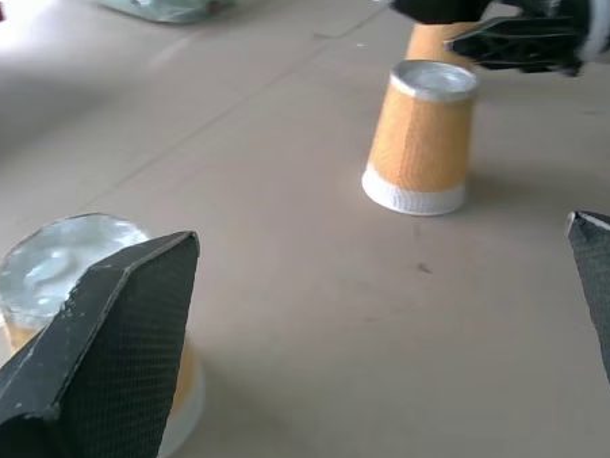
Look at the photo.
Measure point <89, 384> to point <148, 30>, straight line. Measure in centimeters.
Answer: Roughly 58.7 centimeters.
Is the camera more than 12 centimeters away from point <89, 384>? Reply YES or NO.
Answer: NO
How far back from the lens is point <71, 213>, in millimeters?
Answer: 340 millimeters from the camera.
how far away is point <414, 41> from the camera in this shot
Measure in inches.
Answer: Roughly 19.2 inches from the viewpoint.
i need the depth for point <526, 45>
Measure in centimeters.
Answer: 34.6 centimeters from the camera.
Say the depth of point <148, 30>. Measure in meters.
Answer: Point <148, 30> sits about 0.584 meters away.
